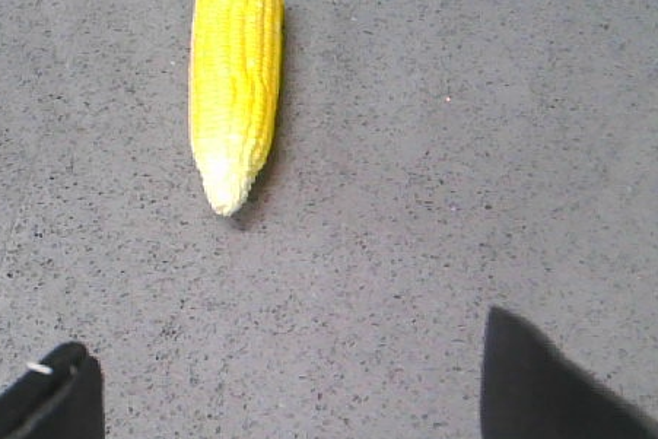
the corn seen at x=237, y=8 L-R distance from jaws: left 3 cm
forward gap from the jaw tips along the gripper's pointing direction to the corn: 31 cm
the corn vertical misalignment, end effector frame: up 3 cm
